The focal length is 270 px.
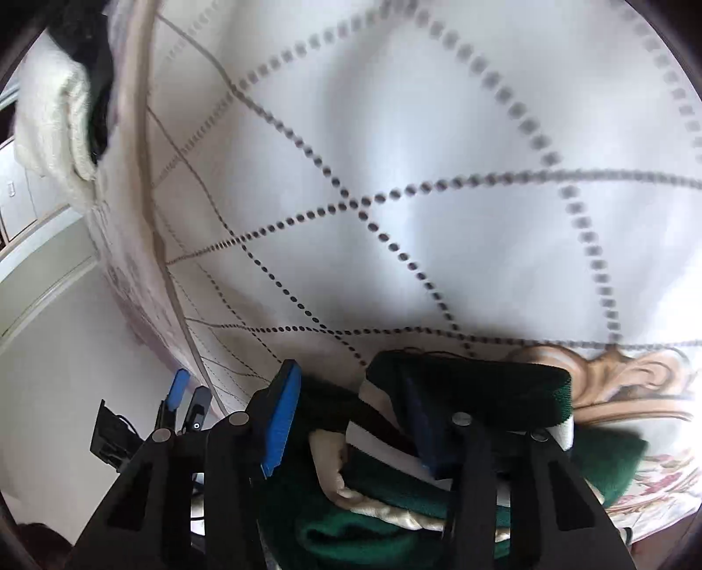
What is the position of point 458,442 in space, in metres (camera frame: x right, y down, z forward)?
(0.033, 0.046, 0.067)

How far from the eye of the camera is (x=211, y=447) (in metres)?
0.06

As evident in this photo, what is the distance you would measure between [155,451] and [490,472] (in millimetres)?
103

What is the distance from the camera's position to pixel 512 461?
6.2 cm

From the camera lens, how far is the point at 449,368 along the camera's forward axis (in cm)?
9.9

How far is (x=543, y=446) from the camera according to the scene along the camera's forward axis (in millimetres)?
59

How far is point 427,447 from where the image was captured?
0.07 meters

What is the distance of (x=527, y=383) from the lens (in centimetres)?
8.2

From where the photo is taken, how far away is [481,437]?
0.06 meters

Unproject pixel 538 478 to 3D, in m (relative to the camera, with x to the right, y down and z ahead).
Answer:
(0.056, 0.056, 0.050)

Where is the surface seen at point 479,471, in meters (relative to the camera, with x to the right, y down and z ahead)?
(0.034, 0.047, 0.052)

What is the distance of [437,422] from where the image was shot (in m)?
0.08

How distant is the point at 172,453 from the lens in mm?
61
